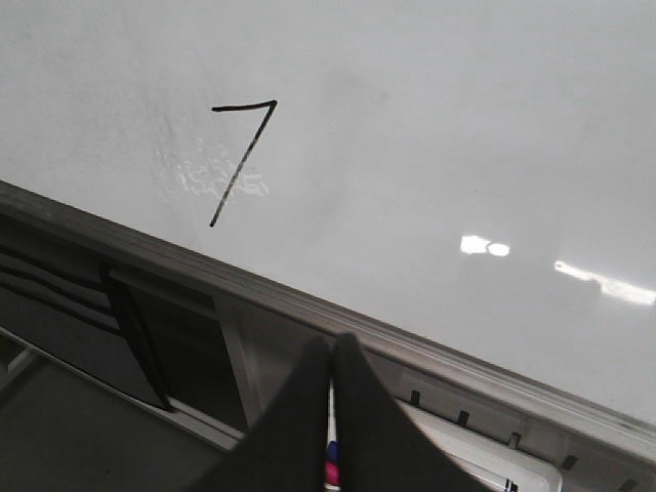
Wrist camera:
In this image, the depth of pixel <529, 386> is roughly 27.5 centimetres.
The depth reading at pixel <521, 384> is 27.7 centimetres.
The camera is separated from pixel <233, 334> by 46.7 centimetres.
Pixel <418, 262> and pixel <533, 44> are 13.4 centimetres apart.
